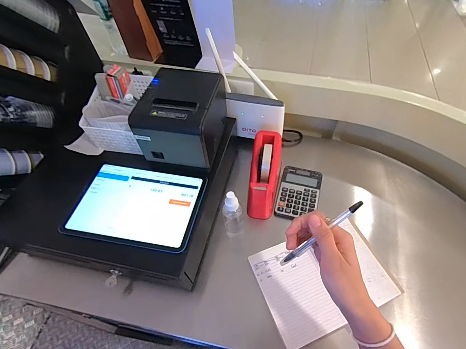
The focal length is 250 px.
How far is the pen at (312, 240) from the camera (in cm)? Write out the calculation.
Edge pixels: (280, 265), (363, 203)
Actual size across the view ≈ 13.3 cm
Apparent size = √((363 − 280)² + (265 − 203)²) = 104 px
Distance from the camera = focal length × actual size / apparent size = 250 × 13.3 / 104 = 32.0 cm
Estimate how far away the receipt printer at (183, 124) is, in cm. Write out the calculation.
Edge pixels: (177, 69), (177, 165)
Actual size across the view ≈ 20.9 cm
Apparent size = 165 − 69 = 96 px
Distance from the camera = focal length × actual size / apparent size = 250 × 20.9 / 96 = 54.4 cm
